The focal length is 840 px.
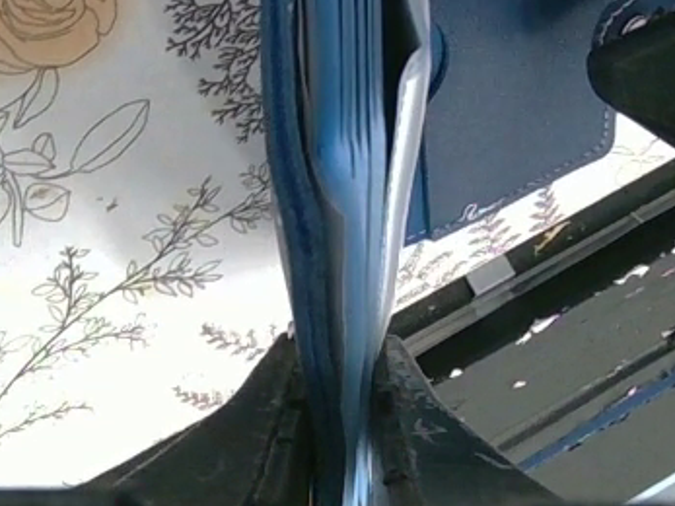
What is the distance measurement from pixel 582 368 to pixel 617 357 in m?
0.013

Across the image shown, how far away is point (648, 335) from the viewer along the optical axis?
27.6 cm

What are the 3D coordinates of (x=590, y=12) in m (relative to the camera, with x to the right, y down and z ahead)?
(0.056, -0.054, 0.184)

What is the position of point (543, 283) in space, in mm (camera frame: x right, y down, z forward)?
(61, 9, 248)

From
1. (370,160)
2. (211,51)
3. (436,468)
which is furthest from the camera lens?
(211,51)

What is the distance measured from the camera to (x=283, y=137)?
118 mm

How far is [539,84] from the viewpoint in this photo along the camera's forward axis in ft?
0.620

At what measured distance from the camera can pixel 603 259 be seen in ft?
0.820

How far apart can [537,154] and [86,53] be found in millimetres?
106

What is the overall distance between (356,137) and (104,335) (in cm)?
10.4

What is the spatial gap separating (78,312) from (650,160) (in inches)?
6.16

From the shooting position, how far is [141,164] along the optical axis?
0.175 m

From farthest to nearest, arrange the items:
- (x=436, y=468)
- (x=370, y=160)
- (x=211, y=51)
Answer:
(x=211, y=51)
(x=370, y=160)
(x=436, y=468)

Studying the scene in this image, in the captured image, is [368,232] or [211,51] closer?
[368,232]

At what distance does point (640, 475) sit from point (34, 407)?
0.230m

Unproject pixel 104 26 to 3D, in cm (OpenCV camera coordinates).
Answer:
(-4.3, -4.2, 15.6)

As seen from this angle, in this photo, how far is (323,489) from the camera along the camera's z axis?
0.121m

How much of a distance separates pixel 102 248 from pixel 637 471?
0.755ft

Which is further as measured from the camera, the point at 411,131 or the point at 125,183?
the point at 125,183

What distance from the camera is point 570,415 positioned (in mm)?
285

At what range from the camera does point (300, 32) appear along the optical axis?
11.6cm

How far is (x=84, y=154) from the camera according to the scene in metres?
0.169

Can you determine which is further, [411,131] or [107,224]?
[107,224]
